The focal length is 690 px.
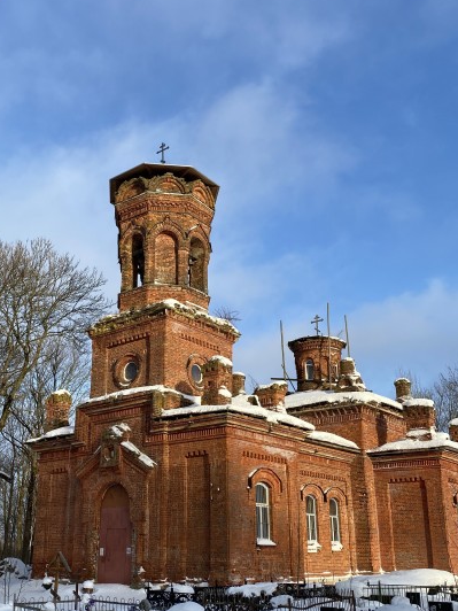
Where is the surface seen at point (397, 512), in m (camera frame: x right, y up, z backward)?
(6.53, -8.02, -26.70)

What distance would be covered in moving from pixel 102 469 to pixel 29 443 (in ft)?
14.0

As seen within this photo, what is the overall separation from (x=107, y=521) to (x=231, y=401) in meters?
5.64

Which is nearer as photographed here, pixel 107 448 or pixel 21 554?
pixel 107 448

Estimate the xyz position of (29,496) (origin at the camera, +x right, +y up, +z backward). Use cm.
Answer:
(-1097, -1049, -3689)

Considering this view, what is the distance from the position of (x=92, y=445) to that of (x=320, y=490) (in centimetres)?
829

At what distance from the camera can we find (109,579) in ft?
68.5

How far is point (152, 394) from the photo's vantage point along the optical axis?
71.7 ft

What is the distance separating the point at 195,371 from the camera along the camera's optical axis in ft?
79.3

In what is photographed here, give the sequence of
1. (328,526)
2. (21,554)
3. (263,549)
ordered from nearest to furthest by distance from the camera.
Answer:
(263,549), (328,526), (21,554)

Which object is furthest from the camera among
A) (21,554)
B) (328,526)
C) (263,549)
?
(21,554)

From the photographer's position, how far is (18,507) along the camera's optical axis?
41.5 metres

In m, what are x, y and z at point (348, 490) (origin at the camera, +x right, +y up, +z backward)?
(4.53, -7.04, -26.14)

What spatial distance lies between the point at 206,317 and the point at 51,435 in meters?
7.10

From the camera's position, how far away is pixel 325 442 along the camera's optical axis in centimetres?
2503

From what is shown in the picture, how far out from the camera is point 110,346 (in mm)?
24829

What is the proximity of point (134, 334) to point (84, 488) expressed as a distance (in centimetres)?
555

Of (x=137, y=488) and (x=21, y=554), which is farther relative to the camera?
(x=21, y=554)

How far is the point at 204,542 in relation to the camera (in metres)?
19.9

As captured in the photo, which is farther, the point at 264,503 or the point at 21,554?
the point at 21,554

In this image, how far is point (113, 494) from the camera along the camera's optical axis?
72.1 ft

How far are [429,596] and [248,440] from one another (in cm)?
711

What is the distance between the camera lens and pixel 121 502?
2168 cm
